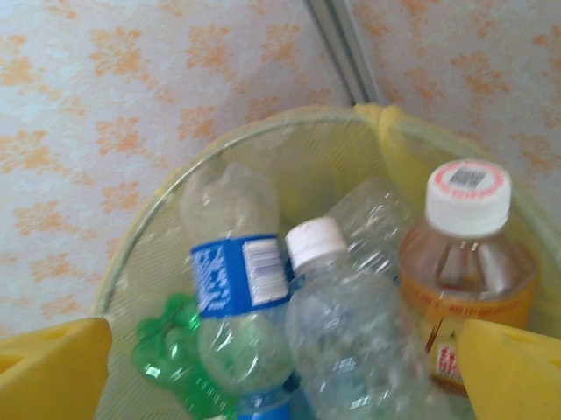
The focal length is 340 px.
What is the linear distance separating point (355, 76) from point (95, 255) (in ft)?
1.496

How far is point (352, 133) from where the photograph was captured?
0.198 m

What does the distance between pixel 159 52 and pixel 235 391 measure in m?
0.329

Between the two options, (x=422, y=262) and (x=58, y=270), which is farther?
(x=58, y=270)

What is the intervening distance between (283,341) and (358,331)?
42mm

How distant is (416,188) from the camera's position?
196mm

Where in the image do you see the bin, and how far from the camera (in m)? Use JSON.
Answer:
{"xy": [263, 122], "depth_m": 0.215}

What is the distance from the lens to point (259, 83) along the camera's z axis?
17.55 inches

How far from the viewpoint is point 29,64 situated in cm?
30.3

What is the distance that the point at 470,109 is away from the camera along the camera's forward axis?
35.0cm

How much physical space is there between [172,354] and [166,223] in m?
0.086

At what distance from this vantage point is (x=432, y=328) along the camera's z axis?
15.4 cm

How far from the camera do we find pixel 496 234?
0.444 feet

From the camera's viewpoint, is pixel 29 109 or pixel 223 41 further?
pixel 223 41

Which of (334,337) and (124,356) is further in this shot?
(124,356)

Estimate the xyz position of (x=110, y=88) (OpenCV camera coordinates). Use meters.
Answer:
(-0.181, -0.123, 0.353)

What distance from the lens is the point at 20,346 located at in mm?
73

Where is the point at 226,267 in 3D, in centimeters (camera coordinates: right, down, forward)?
(-3.1, 3.3, 18.6)
